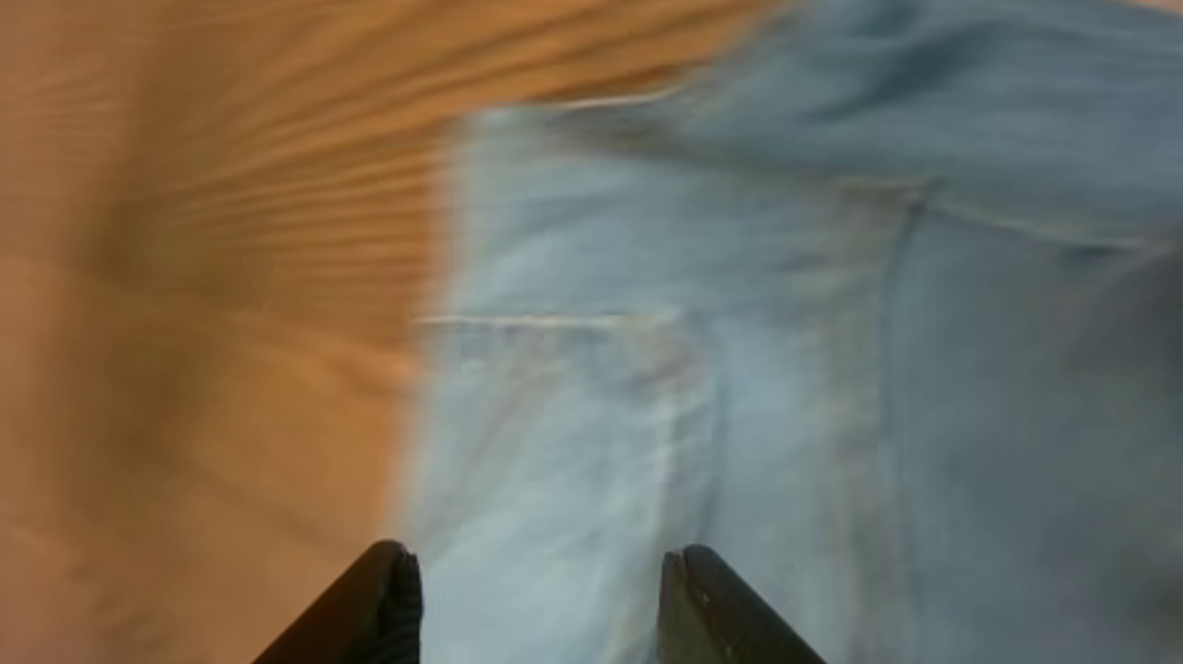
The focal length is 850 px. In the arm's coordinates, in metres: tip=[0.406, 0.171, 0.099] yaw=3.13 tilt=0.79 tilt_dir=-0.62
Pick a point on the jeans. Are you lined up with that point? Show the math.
Jeans: pixel (900, 324)
Spot straight below the gripper: (867, 439)
Error right in the image: about 0.006 m
Error up in the image: about 0.025 m
Image right, in the arm's axes = (cos(yaw), sin(yaw)) = (cos(3.13), sin(3.13)) = (-1.000, 0.012)
Image up, in the arm's axes = (-sin(yaw), cos(yaw)) = (-0.012, -1.000)
Move = error right * image right + error up * image up = 0.006 * (-1.000, 0.012) + 0.025 * (-0.012, -1.000) = (-0.006, -0.025) m
New position = tip + move = (0.406, 0.171) + (-0.006, -0.025) = (0.400, 0.146) m
Length of the move = sqrt((-0.006)^2 + (-0.025)^2) = 0.026 m
Lined up (within 0.02 m)? 0.026 >= 0.02, so no
